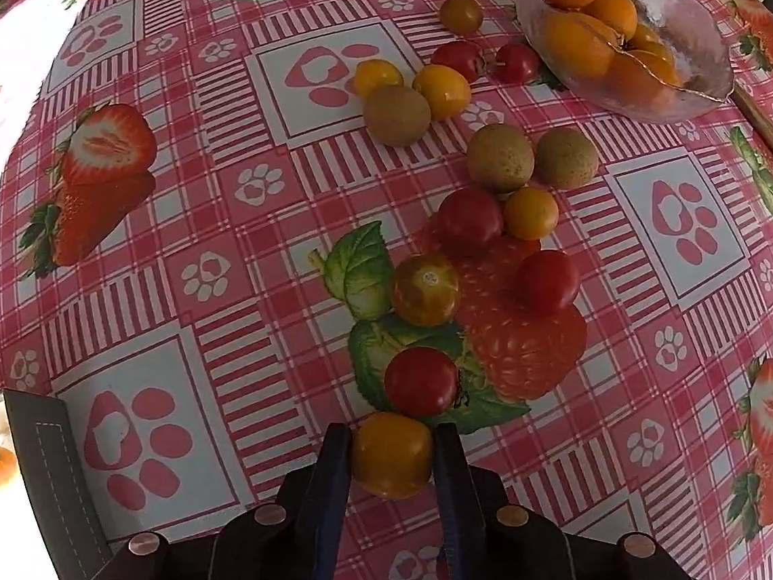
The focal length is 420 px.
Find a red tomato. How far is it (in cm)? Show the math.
Location: (421, 382)
Edge pixels: (384, 383), (458, 383)
Size in the image = 458 - 384 = 74 px
Physical size ≈ 2.2 cm
Depth = focal length * physical size / size in the image = 420 * 2.2 / 74 = 12.5 cm
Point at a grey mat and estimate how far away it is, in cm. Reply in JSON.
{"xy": [53, 490], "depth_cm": 9.8}
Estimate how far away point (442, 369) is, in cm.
12.2
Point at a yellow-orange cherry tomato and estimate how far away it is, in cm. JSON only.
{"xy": [392, 454], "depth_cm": 11.2}
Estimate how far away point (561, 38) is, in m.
0.141
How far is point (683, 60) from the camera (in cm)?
16.6
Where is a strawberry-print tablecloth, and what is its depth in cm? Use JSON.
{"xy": [226, 245], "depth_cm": 14.2}
